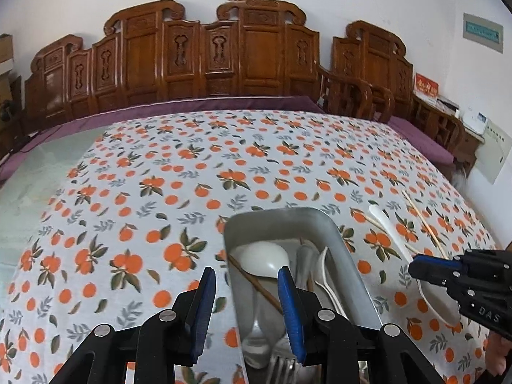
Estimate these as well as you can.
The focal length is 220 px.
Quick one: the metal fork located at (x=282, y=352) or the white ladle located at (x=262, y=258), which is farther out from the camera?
the white ladle
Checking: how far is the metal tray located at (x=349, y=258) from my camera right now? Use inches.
around 8.2 in
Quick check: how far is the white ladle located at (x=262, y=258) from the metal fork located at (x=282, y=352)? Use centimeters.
around 10.2 cm
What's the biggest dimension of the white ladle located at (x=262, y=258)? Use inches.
around 2.6 in
